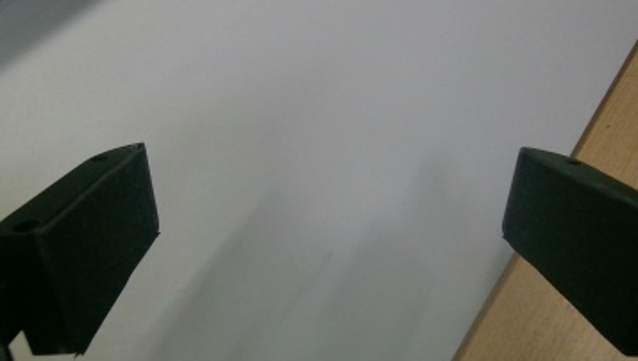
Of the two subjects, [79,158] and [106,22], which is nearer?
[79,158]

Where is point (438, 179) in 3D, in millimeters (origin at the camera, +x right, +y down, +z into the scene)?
(42, 0, 139)

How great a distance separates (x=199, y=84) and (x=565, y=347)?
160mm

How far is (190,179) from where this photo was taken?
5.49 inches

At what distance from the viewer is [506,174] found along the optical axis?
14.0cm

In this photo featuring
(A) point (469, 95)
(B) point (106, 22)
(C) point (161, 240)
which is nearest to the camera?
(C) point (161, 240)

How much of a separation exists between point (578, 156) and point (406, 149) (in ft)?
0.229

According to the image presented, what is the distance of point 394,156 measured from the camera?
5.63 inches

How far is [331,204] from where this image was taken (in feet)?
0.443

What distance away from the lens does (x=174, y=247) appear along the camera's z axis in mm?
128

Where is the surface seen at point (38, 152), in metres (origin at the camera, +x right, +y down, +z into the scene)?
(-0.109, -0.011, 0.145)

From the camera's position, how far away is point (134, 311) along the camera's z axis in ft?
0.391

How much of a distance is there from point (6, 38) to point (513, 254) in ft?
0.760

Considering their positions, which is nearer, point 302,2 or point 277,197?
point 277,197

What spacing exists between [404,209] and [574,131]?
0.073 metres

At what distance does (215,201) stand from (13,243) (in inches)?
3.03

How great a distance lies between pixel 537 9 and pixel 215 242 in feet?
0.564

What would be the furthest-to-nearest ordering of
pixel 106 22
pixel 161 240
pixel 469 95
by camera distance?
pixel 106 22 → pixel 469 95 → pixel 161 240

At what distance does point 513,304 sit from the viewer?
0.129 metres

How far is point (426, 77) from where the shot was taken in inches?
6.27

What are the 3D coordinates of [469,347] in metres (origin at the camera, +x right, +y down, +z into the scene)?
(0.047, 0.053, 0.125)

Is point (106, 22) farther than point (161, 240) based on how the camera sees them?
Yes

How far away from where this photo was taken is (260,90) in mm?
157
